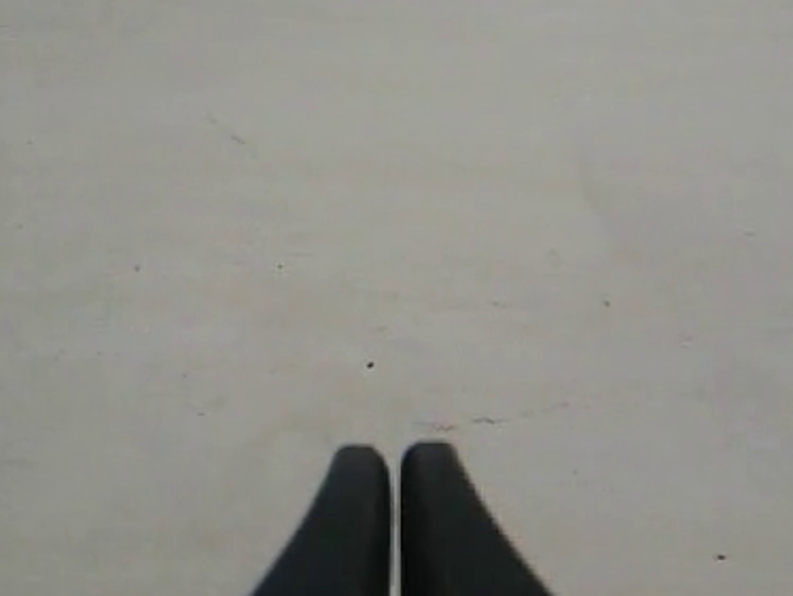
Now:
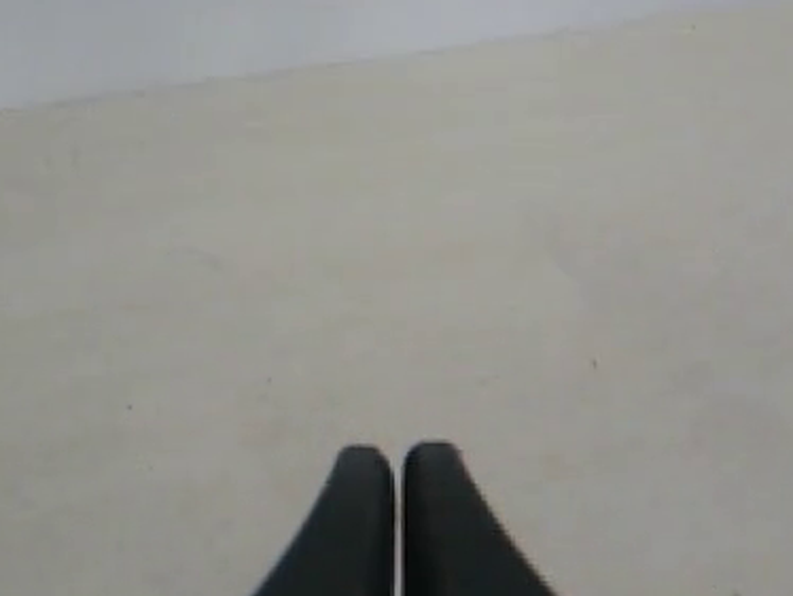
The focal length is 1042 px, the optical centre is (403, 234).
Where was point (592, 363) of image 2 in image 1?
[612, 305]
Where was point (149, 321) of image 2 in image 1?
[167, 187]
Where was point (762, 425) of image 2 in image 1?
[775, 394]
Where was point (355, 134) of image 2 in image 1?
[397, 33]
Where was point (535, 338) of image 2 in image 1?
[557, 270]
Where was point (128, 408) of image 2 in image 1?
[137, 270]
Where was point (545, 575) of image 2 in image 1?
[540, 506]
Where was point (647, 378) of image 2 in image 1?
[666, 329]
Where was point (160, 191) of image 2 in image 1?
[191, 57]
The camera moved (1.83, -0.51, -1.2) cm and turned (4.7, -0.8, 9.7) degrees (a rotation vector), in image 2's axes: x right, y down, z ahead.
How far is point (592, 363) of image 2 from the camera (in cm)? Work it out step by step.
In image 1: (612, 305)
Lens distortion: small
With the camera's turn undone = (612, 305) rotated by (-4.7, 0.8, -9.7) degrees = (645, 353)
Disparity in x = 645 - 592 = 53 px
Pixels from centre = 645 - 403 = 242 px
Depth = (focal length * move right - pixels from centre * move ahead) / disparity = (1042 * 1.83 - 242 * (-1.2)) / 53 = (1906.86 - (-290.4)) / 53 = 2197.26 / 53 = 41.5 cm
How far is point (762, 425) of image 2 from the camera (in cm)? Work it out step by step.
In image 1: (775, 394)
Lens distortion: small
With the camera's turn undone = (775, 394) rotated by (-4.7, 0.8, -9.7) degrees = (826, 415)
Disparity in x = 826 - 762 = 64 px
Pixels from centre = 826 - 403 = 423 px
Depth = (focal length * move right - pixels from centre * move ahead) / disparity = (1042 * 1.83 - 423 * (-1.2)) / 64 = (1906.86 - (-507.6)) / 64 = 2414.46 / 64 = 37.7 cm
